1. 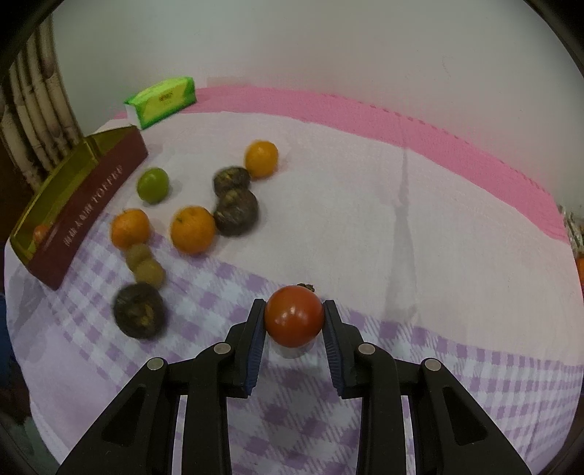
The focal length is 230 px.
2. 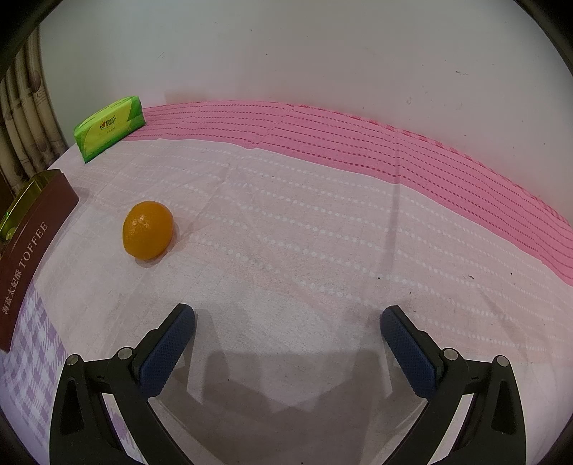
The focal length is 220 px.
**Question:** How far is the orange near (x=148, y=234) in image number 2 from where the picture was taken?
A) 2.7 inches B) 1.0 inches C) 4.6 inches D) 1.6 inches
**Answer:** C

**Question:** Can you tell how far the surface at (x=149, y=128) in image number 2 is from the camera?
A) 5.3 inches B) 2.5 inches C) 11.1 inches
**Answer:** C

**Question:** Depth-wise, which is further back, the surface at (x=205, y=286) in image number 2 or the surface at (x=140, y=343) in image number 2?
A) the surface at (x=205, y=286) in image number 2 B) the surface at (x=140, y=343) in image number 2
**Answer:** A

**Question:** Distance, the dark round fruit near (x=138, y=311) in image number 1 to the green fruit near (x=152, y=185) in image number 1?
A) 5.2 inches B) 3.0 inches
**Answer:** A

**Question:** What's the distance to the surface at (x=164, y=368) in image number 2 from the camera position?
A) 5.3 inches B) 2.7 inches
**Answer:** B

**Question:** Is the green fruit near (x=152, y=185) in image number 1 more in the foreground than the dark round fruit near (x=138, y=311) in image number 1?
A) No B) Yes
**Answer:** A

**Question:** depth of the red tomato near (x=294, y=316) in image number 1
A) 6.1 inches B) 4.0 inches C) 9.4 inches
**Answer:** B

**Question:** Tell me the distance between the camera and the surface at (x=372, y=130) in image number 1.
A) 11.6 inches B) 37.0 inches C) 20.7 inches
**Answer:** A

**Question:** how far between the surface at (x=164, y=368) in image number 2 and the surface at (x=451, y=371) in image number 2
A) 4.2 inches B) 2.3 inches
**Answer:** A

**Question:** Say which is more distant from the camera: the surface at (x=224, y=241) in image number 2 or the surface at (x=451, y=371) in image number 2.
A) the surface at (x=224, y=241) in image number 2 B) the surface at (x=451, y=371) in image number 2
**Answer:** A

